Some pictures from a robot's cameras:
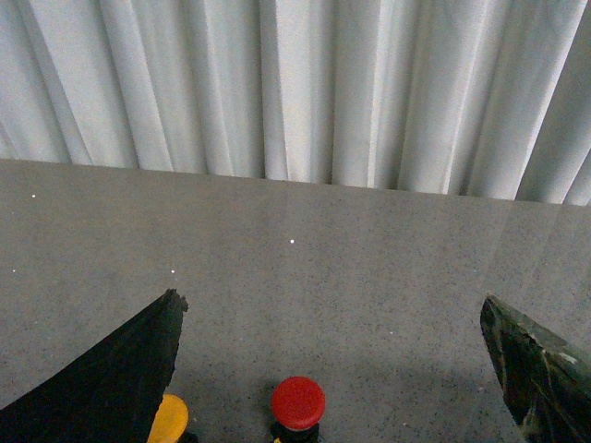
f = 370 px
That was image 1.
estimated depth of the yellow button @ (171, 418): 24.6cm
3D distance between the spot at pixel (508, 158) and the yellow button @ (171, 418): 61.2cm
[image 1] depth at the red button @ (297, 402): 25.0cm
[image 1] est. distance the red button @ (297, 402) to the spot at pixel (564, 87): 60.5cm
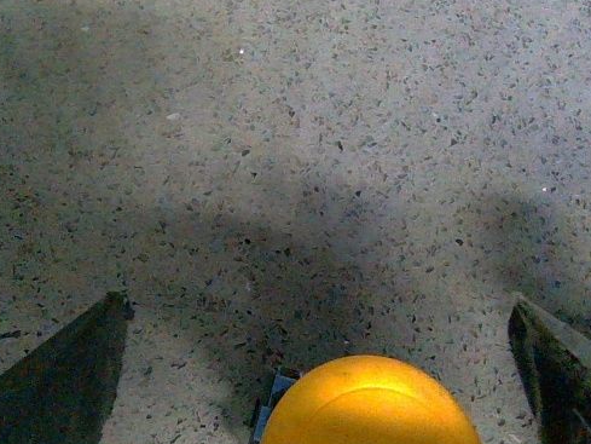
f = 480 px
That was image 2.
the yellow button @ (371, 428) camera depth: 7.6cm
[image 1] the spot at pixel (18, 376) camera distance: 35.2cm
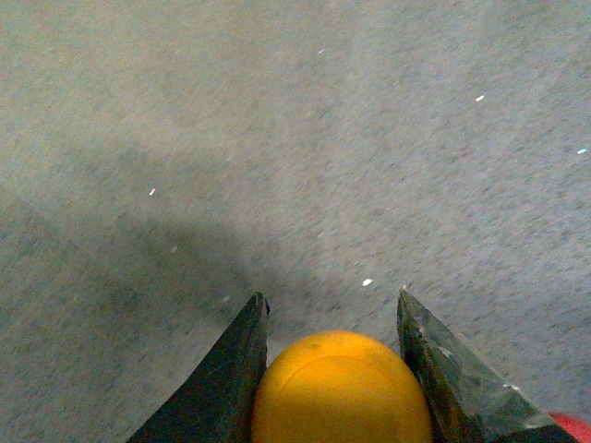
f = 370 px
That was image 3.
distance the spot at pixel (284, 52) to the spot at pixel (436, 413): 38.4cm
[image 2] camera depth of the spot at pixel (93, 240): 15.9cm
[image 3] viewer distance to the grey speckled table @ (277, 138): 32.0cm
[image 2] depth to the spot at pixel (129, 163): 17.0cm
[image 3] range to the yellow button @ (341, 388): 7.0cm
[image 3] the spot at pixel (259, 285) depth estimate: 24.9cm
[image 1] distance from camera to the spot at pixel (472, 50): 53.0cm
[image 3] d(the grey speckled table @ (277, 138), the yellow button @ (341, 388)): 27.2cm
